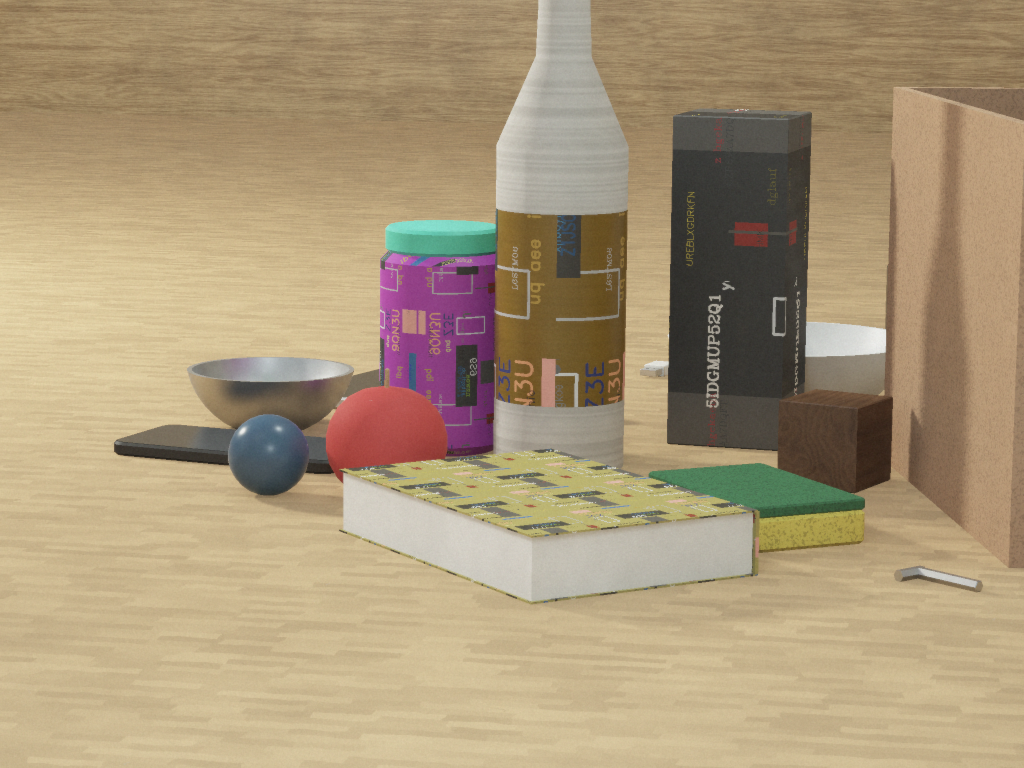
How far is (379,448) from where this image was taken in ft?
5.387

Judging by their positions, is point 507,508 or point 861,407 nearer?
point 507,508

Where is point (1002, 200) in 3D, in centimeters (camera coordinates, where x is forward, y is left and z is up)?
(152.9, -24.5, 9.2)

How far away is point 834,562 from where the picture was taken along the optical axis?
1528 mm

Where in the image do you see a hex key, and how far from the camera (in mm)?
(938, 578), 1481 mm

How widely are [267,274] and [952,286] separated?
3.696ft

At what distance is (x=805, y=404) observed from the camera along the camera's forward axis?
1715mm

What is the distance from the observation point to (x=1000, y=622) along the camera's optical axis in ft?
4.606

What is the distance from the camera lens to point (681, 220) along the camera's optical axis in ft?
6.011

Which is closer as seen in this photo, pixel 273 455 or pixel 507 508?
pixel 507 508

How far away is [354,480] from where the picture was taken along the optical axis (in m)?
1.574

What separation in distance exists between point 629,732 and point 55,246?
5.705 feet

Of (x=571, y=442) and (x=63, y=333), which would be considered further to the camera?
(x=63, y=333)

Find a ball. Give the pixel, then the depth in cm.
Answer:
(268,454), 165.8 cm

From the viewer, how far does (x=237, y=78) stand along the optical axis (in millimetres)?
4561

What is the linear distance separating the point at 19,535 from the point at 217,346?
2.221 feet

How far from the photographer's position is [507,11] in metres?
4.471

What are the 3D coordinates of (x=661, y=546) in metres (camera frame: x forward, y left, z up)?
(1.466, -0.072, -0.078)

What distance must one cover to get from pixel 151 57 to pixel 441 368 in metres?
2.874
